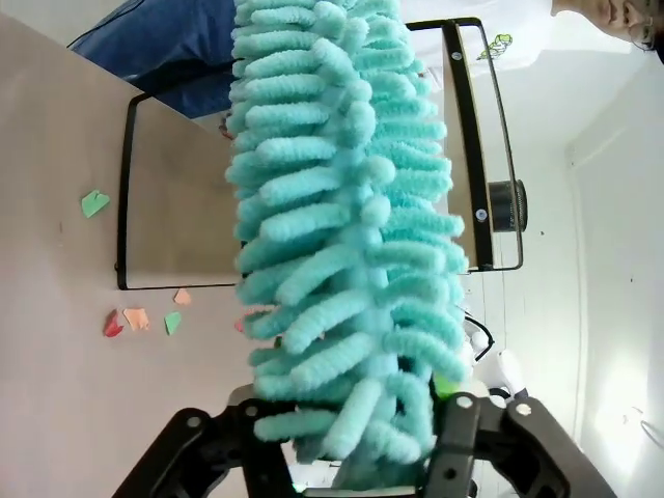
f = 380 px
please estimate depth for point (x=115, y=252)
Point (x=115, y=252) sits about 334mm away.

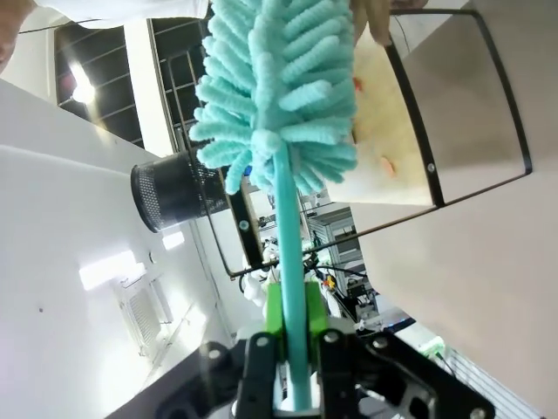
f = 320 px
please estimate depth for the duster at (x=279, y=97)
The duster at (x=279, y=97) sits about 135mm away.

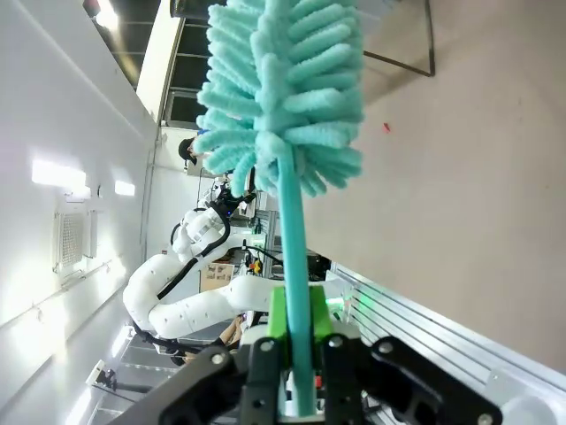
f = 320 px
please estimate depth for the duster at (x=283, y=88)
The duster at (x=283, y=88) sits about 128mm away.

